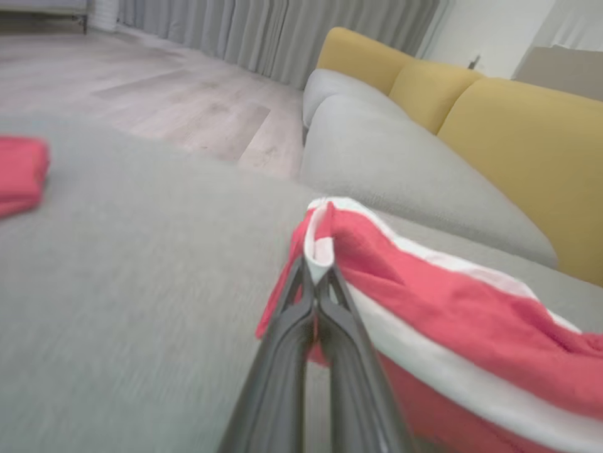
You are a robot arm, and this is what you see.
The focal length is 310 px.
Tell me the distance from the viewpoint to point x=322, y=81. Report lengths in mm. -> 1921
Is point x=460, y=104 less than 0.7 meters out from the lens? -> No
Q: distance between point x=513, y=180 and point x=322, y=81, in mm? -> 1345
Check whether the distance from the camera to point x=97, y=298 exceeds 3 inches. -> Yes
